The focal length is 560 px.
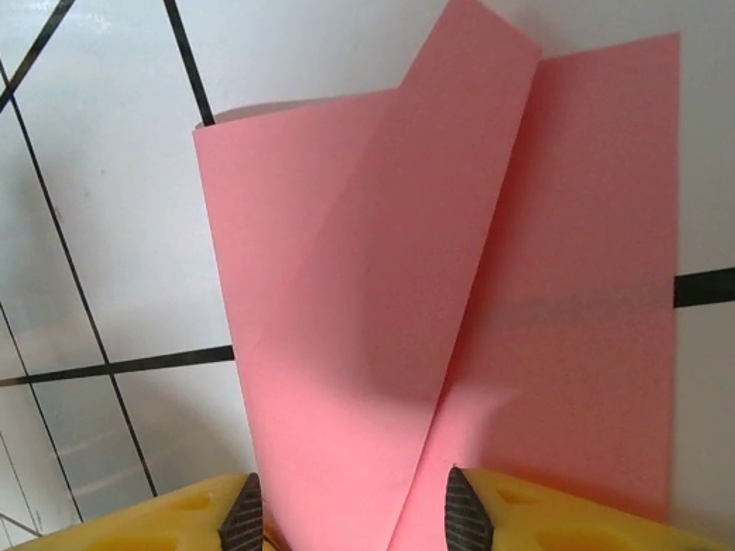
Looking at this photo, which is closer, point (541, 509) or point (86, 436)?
point (541, 509)

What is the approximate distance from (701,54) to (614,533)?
0.057m

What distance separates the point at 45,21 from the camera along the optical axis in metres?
0.154

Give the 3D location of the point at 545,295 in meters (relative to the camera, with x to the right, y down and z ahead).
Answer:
(0.025, 0.003, 0.081)

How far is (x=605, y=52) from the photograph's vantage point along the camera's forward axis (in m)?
0.068

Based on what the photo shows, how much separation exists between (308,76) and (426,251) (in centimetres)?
3.8

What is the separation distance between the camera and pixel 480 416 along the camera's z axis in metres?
0.094

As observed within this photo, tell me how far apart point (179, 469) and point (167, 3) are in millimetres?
135

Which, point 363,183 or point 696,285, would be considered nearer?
point 696,285

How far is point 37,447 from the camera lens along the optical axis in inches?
11.00

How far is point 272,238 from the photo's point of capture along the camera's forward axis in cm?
11.5

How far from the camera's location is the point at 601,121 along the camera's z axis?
71mm

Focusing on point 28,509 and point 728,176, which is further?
point 28,509

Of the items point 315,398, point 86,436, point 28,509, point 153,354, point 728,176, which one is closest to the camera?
point 728,176

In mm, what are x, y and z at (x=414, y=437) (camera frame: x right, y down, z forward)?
(9, 30, 103)

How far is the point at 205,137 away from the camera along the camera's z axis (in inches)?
4.77

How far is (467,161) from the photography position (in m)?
0.083

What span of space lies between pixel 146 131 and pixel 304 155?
0.182 ft

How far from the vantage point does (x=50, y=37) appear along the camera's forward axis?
155mm

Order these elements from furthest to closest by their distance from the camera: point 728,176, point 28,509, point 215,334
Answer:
point 28,509 > point 215,334 > point 728,176

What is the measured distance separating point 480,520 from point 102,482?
208mm

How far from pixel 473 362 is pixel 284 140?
5.4cm

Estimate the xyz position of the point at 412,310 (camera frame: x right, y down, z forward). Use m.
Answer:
(0.008, 0.006, 0.096)
